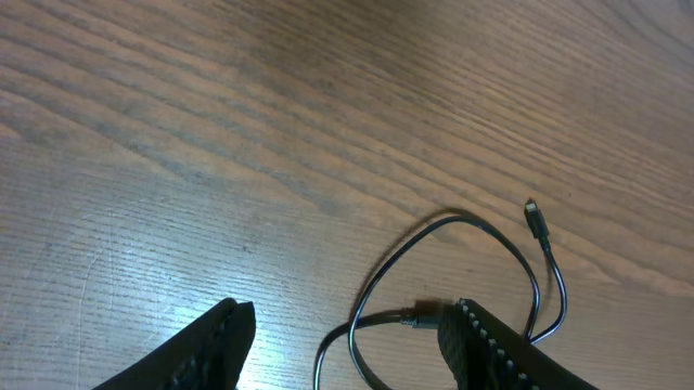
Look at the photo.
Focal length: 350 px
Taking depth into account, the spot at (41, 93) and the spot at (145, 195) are 7.0 cm apart.
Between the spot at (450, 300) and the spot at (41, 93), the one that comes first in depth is the spot at (41, 93).
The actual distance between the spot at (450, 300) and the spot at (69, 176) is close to 25.9 cm.
